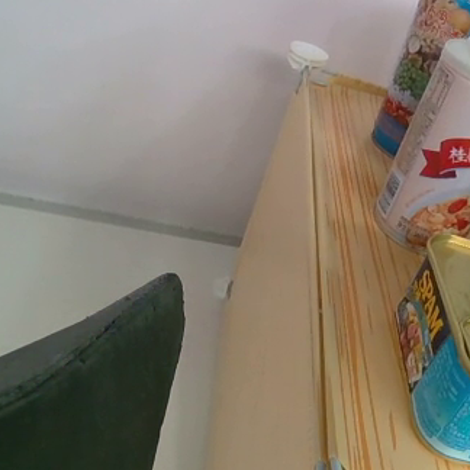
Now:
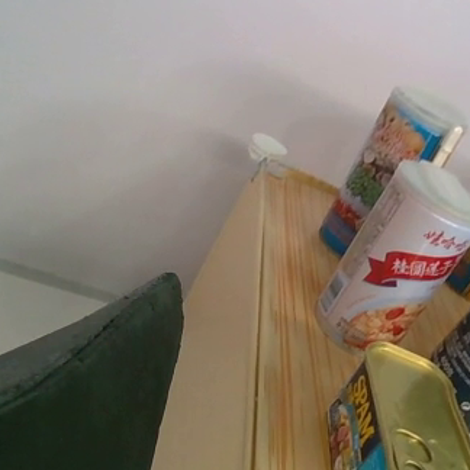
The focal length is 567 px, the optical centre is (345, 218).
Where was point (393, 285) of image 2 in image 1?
[452, 175]
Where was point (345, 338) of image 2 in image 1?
[408, 238]
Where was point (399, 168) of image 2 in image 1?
[445, 48]
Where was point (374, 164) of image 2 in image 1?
[421, 53]
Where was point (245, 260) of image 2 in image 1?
[297, 171]
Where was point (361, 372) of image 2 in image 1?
[425, 267]
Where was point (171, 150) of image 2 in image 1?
[213, 74]
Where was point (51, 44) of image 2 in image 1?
out of view
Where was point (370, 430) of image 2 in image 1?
[439, 323]
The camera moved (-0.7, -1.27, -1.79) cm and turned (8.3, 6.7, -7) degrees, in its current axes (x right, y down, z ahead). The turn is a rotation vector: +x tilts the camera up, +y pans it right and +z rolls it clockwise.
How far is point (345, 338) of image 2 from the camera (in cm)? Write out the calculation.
Same point in image 1: (408, 238)
Lens distortion: small
Without the rotation = (408, 238) rotated by (-8.3, -6.7, 7) degrees = (334, 324)
Disparity in y = 324 - 338 = -14 px
Pixels from centre = 324 - 218 = 106 px
Depth = (focal length × move down - pixels from centre × move ahead) / disparity = (567 × (-1.27) - 106 × (-1.79)) / (-14) = (-720.09 - (-189.74)) / (-14) = -530.35 / (-14) = 37.9 cm
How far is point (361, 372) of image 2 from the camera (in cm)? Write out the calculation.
Same point in image 1: (425, 267)
Lens distortion: small
Without the rotation = (425, 267) rotated by (-8.3, -6.7, 7) degrees = (348, 356)
Disparity in y = 356 - 372 = -16 px
Pixels from centre = 356 - 218 = 138 px
Depth = (focal length × move down - pixels from centre × move ahead) / disparity = (567 × (-1.27) - 138 × (-1.79)) / (-16) = (-720.09 - (-247.02)) / (-16) = -473.07 / (-16) = 29.6 cm
